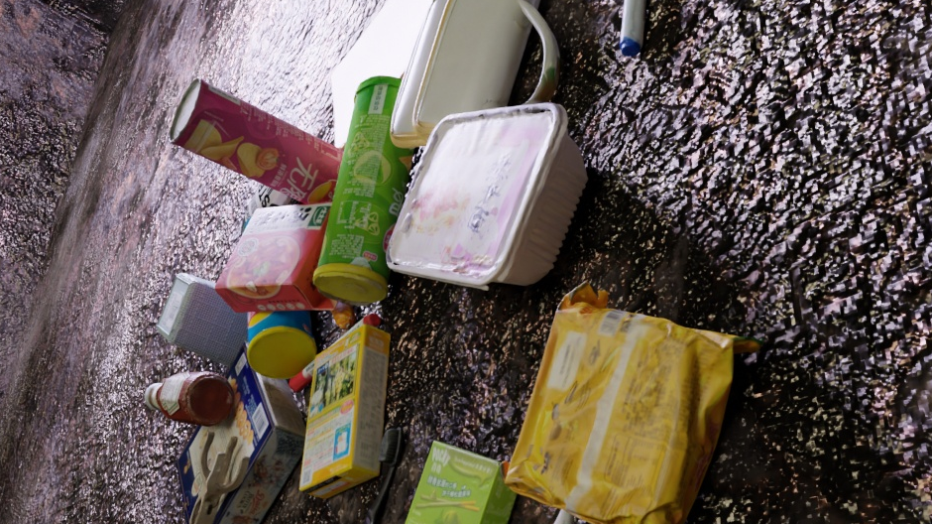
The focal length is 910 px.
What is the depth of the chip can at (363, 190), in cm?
87.2
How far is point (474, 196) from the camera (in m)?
0.663
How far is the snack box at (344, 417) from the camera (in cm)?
81.4
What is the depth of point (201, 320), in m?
1.034
